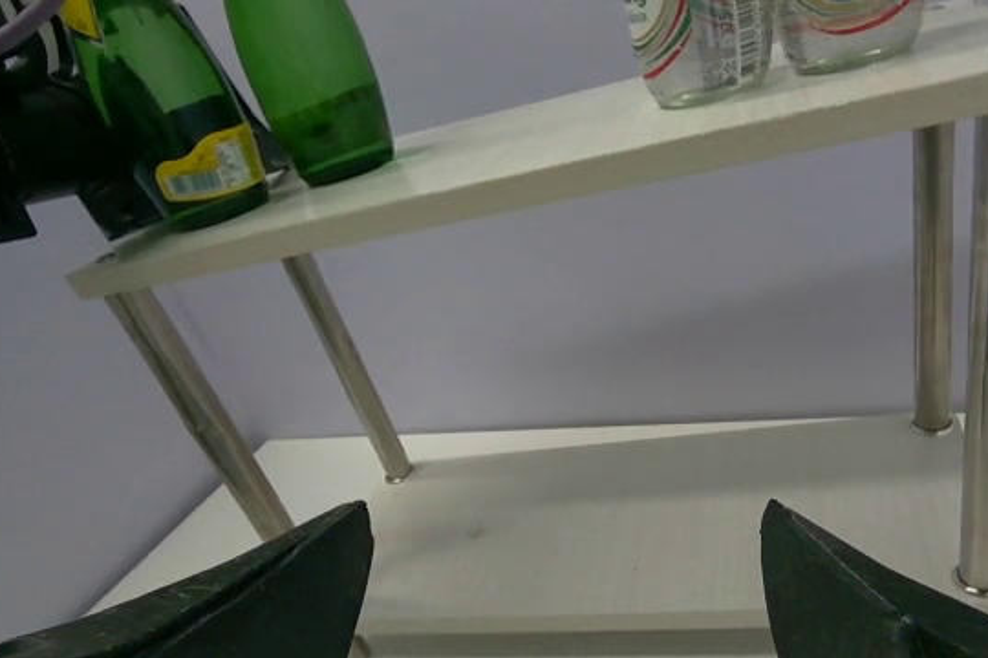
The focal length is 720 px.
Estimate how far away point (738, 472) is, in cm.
55.6
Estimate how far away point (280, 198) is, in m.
0.425
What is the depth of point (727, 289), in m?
0.656
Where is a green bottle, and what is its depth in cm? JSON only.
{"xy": [302, 46], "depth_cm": 38.1}
